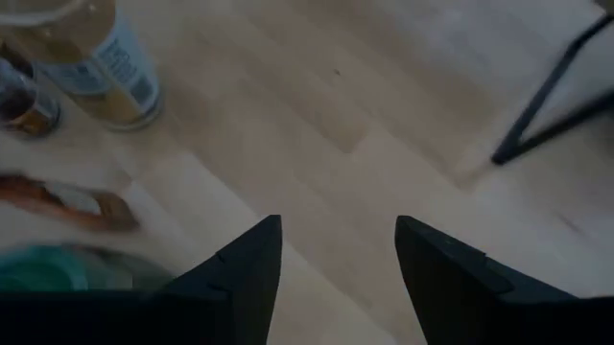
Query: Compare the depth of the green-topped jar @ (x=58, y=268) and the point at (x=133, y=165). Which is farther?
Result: The point at (x=133, y=165)
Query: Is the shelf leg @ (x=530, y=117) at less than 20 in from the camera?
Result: Yes
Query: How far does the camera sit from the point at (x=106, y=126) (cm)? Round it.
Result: About 24 cm
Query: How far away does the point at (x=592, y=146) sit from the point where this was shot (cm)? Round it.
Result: About 29 cm
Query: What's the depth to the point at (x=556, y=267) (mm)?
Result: About 248 mm
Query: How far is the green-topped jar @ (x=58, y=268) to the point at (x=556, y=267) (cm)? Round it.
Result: About 33 cm
